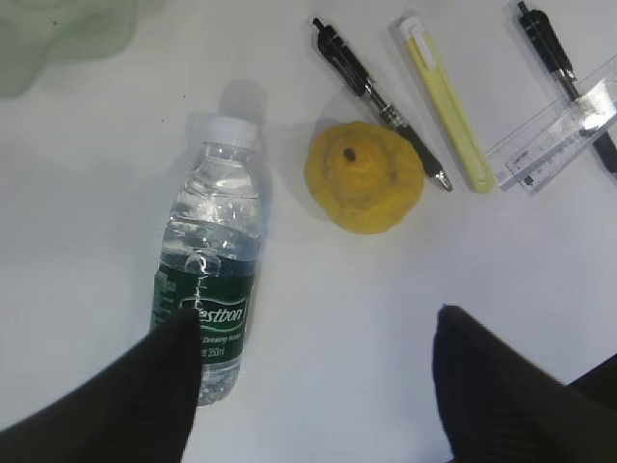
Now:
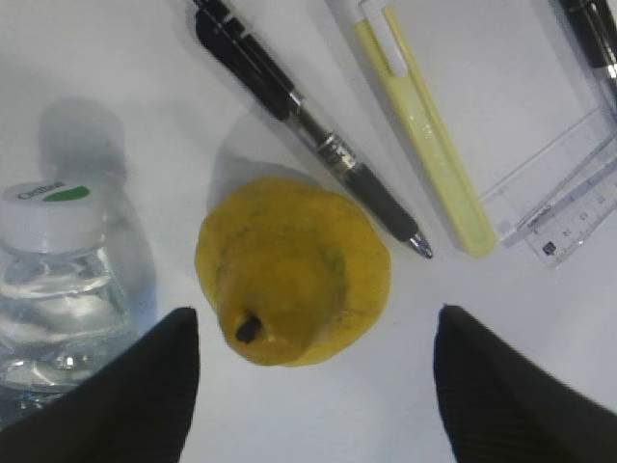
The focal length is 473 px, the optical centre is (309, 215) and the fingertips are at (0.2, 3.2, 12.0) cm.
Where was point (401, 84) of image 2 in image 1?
[432, 75]
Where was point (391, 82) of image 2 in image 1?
[426, 74]
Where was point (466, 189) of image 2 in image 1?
[474, 144]
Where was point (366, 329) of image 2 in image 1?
[409, 204]
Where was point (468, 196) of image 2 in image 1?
[475, 148]
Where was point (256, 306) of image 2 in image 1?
[353, 147]
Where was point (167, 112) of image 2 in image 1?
[292, 90]
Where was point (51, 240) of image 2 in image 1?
[237, 136]
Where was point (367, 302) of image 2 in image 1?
[410, 181]
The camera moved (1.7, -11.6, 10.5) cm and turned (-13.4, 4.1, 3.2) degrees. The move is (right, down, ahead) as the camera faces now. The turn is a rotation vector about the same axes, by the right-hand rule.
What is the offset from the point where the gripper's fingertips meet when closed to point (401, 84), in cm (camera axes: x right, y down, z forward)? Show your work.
Same point in image 1: (432, 75)
Lens distortion: small
Without the rotation = (432, 75) rotated by (13.4, -4.1, -3.2) degrees = (395, -60)
Disparity in y = -60 - 84 = -144 px
Pixels from centre = -60 - 215 = -275 px
Depth = (focal length * move down - pixels from centre * move ahead) / disparity = (473 * (-11.6) - (-275) * 10.5) / (-144) = (-5486.8 - (-2887.5)) / (-144) = -2599.3 / (-144) = 18.1 cm
Right of the camera = (x - centre x) * depth / focal length = (401 - 309) * 18.1 / 473 = 3.5 cm
Down from the camera = (y - centre y) * depth / focal length = (84 - 215) * 18.1 / 473 = -5.0 cm
Offset = (right, down, depth) - fingertips = (3.5, -5.0, 18.1) - (0.2, 3.2, 12.0) = (3.3, -8.2, 6.1) cm
Would the fingertips close on that exact spot? no
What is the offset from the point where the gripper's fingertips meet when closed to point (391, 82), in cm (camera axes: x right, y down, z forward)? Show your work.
Same point in image 1: (426, 74)
Lens distortion: small
Without the rotation = (426, 74) rotated by (13.4, -4.1, -3.2) degrees = (389, -61)
Disparity in y = -61 - 82 = -143 px
Pixels from centre = -61 - 215 = -276 px
Depth = (focal length * move down - pixels from centre * move ahead) / disparity = (473 * (-11.6) - (-276) * 10.5) / (-143) = (-5486.8 - (-2898)) / (-143) = -2588.8 / (-143) = 18.1 cm
Right of the camera = (x - centre x) * depth / focal length = (391 - 309) * 18.1 / 473 = 3.1 cm
Down from the camera = (y - centre y) * depth / focal length = (82 - 215) * 18.1 / 473 = -5.1 cm
Offset = (right, down, depth) - fingertips = (3.1, -5.1, 18.1) - (0.2, 3.2, 12.0) = (2.9, -8.3, 6.1) cm
Would the fingertips close on that exact spot? no
